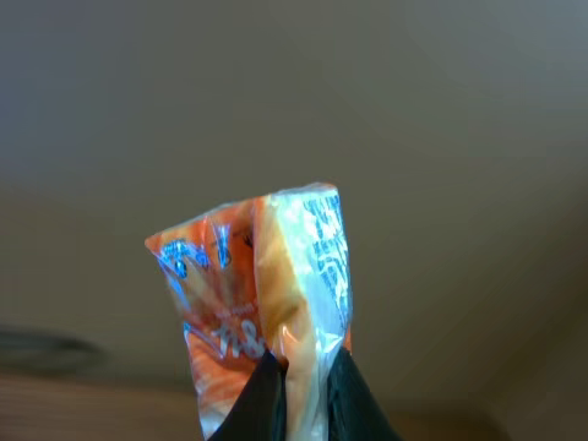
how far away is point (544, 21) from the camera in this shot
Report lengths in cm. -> 27.7
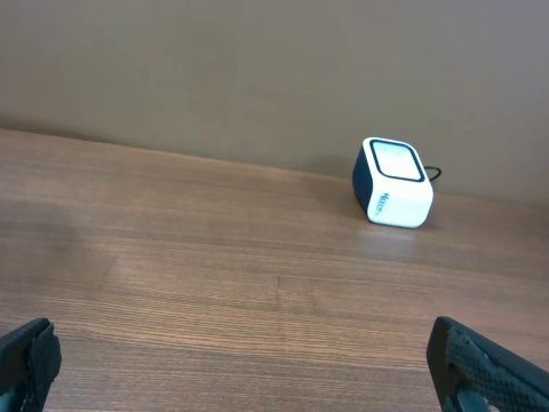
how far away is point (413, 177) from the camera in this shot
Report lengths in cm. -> 53.7
